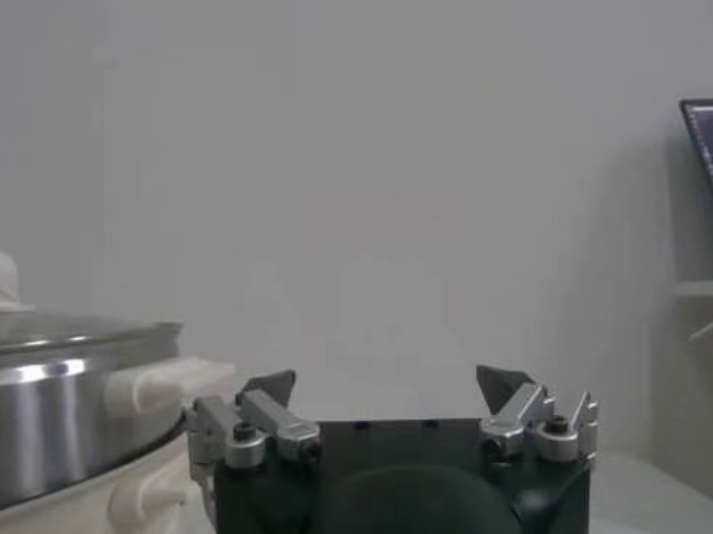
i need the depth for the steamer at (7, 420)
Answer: 22.6 cm
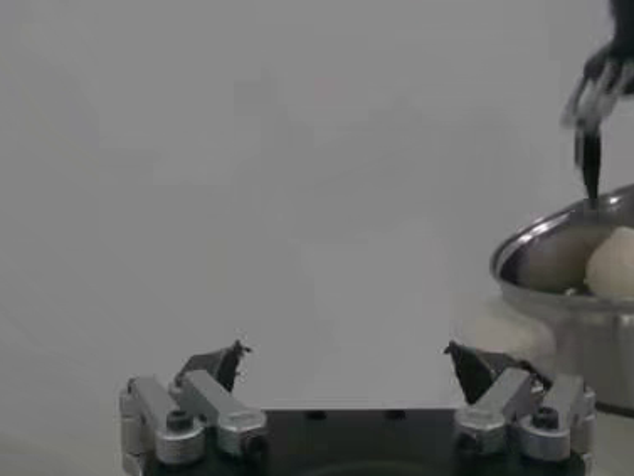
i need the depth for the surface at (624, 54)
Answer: 39.6 cm
